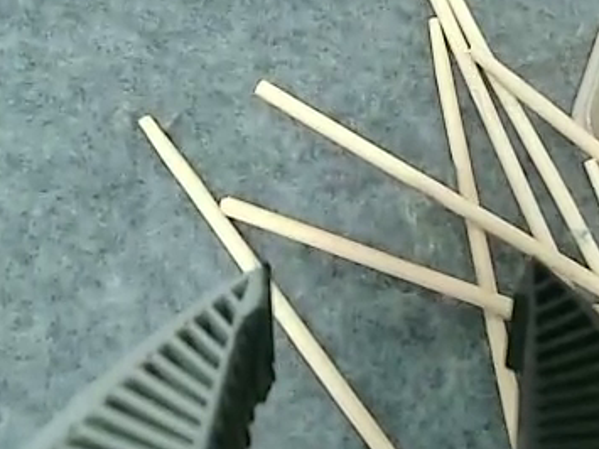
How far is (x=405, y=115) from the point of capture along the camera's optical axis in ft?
0.775

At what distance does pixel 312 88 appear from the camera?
236mm

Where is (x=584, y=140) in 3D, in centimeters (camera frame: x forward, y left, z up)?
(23.6, -9.1, 2.7)

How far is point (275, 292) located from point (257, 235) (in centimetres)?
1.8

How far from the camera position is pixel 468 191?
0.751 ft

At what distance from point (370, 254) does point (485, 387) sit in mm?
50

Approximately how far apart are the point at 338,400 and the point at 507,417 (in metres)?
0.049

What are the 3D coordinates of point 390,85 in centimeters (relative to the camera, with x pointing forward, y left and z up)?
(23.8, -2.9, 4.4)

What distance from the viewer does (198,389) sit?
4.02 inches

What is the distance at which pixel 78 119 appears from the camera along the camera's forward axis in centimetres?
22.7

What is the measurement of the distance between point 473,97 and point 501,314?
70 millimetres

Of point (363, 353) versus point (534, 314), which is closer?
point (534, 314)

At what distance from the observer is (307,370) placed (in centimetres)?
21.5

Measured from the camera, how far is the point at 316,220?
0.740 feet

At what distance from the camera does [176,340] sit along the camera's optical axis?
11.0cm

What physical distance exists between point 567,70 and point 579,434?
0.182 meters

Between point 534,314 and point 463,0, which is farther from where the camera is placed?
point 463,0

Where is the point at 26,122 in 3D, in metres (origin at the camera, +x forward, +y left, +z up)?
(0.225, 0.078, 0.029)

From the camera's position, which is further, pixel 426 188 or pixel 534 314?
pixel 426 188

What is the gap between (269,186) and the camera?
0.745ft

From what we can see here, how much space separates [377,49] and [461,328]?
9.1cm
